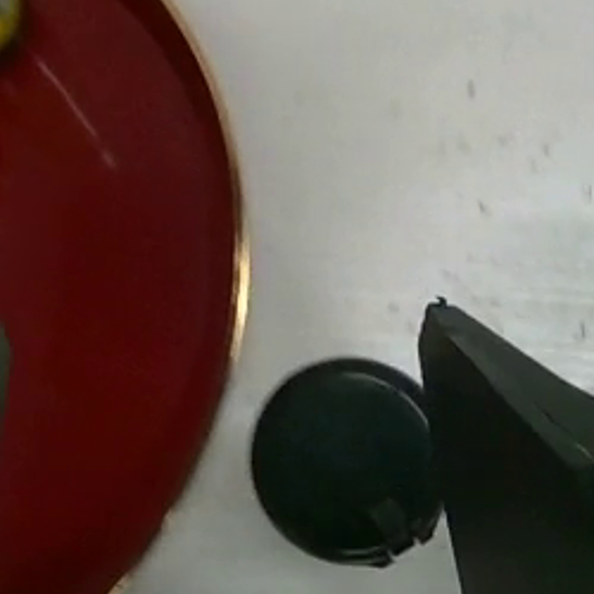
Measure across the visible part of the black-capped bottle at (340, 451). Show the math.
True size: about 4.0 cm
Opposite edges: (327, 359), (357, 563)
Size in pixels = sqrt((357 - 327)^2 + (563 - 359)^2) = 206 px
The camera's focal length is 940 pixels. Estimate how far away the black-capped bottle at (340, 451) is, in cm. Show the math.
Distance from the camera = focal length * true size / size in pixels = 940 * 4.0 / 206 = 18.3 cm
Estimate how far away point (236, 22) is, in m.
0.329
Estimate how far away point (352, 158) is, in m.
0.311
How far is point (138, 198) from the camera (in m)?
0.314
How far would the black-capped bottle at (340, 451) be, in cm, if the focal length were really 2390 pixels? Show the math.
Distance from the camera = focal length * true size / size in pixels = 2390 * 4.0 / 206 = 46.4 cm
